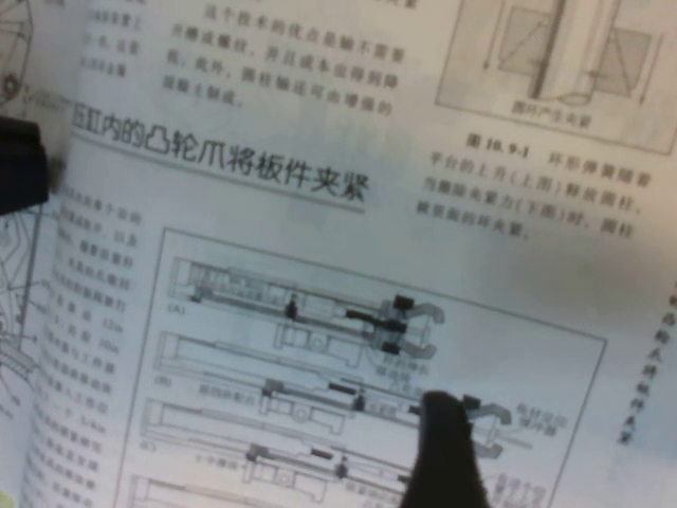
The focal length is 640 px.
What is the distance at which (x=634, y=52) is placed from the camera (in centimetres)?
11.9

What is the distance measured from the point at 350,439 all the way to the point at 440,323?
0.033m

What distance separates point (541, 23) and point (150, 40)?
0.078 m

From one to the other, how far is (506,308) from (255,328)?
2.10 inches

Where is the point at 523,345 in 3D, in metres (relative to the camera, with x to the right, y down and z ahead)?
(0.038, 0.016, 0.132)

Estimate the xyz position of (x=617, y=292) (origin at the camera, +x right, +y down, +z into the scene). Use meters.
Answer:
(0.055, 0.005, 0.127)

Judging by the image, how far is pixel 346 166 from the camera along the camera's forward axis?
13.1cm

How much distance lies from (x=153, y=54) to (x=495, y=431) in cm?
10.7

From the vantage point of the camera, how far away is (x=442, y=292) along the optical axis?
0.435 ft

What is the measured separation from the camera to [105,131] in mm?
142

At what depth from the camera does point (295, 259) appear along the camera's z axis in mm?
136

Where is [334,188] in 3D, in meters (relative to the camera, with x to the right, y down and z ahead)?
(0.000, -0.016, 0.132)

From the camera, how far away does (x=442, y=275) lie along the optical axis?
132mm

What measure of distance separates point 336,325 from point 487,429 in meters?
0.039

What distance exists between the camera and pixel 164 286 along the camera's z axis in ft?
0.467

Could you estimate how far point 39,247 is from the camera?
0.170m

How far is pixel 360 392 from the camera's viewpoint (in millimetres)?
140

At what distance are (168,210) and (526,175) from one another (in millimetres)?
75
